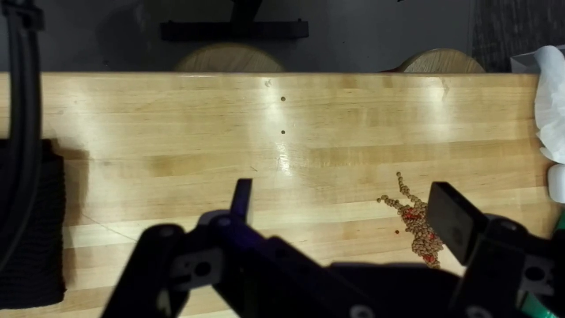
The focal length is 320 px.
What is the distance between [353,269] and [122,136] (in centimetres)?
36.1

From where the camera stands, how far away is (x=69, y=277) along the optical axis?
38.9 cm

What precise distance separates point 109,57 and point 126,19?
15.1 cm

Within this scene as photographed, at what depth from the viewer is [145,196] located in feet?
1.30

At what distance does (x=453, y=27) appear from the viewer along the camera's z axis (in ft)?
4.99

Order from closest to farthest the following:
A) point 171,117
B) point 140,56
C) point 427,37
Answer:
point 171,117, point 140,56, point 427,37

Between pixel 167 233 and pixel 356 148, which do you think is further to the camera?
pixel 356 148

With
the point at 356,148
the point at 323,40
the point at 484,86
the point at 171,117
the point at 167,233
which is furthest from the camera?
the point at 323,40

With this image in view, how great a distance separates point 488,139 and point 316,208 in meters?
0.29

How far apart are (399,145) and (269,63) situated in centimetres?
42.3

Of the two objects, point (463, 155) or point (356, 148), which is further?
point (463, 155)

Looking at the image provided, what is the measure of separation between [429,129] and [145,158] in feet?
1.27

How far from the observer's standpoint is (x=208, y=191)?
0.41 m

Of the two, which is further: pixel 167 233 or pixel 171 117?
pixel 171 117

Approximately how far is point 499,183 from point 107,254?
564 millimetres

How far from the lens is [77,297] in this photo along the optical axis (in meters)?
0.39

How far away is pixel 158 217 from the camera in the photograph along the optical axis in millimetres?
402

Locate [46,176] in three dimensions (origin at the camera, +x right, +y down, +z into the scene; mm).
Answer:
(-243, 17, 332)

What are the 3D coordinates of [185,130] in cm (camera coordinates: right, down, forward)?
(-12.0, -3.6, 39.7)

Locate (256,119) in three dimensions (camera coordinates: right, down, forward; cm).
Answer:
(-3.4, -5.1, 41.3)

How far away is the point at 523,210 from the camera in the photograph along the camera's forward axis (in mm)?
516

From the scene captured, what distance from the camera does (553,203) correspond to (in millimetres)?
528

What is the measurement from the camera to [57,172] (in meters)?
0.34
